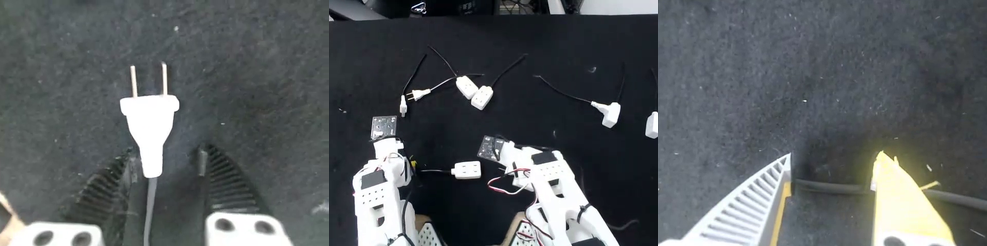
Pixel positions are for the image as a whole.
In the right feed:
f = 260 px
The surface at (971, 230) lies at a distance from the surface at (900, 139) of about 55 millimeters.
The depth of the surface at (971, 230) is 125 millimeters.
The distance from the camera to the surface at (663, 112) comes out to 134 millimeters.
The vector from the surface at (898, 21) to the surface at (981, 24) has a length of 38 millimeters.
In this image, the depth of the surface at (830, 97) is roughly 127 millimeters.
